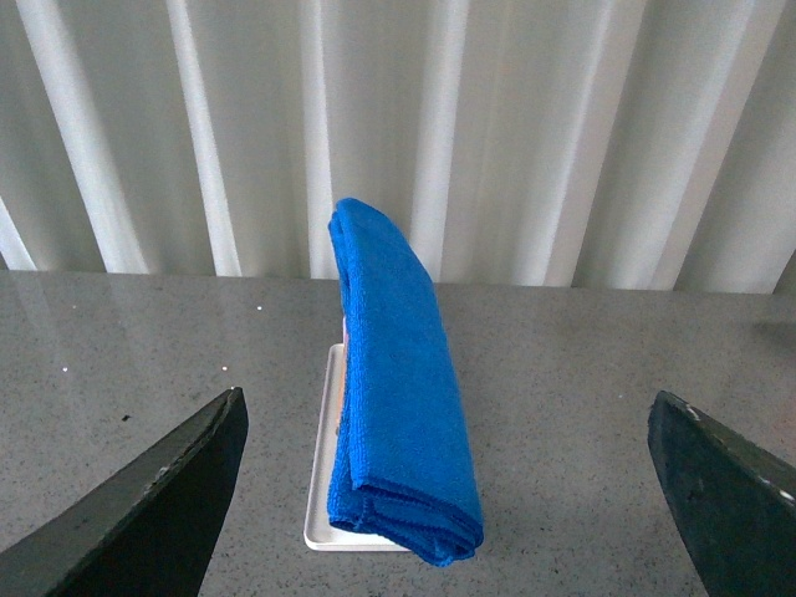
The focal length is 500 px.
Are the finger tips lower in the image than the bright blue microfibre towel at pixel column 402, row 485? No.
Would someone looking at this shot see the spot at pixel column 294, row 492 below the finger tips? Yes.
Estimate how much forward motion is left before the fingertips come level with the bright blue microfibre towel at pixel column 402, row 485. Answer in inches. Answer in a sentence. The approach-axis offset between the TCP and the bright blue microfibre towel at pixel column 402, row 485 is 4.1 in.
